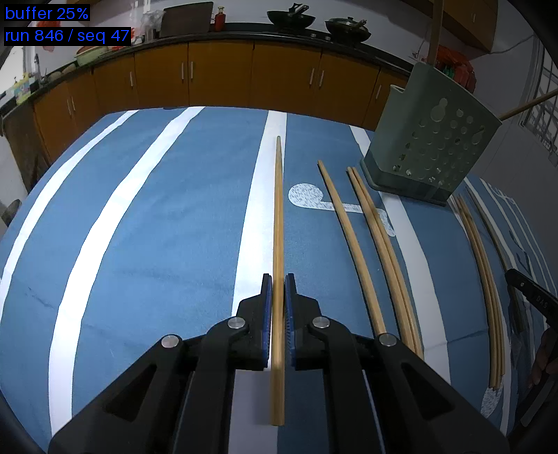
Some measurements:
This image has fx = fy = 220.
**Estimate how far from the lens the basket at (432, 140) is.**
156 mm

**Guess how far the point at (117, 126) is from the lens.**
237 mm

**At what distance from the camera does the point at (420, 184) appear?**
202 mm

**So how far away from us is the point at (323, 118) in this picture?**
1239 mm

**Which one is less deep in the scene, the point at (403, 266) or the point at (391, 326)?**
the point at (391, 326)

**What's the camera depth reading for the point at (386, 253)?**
152 mm

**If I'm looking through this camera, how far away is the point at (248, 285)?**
127 mm

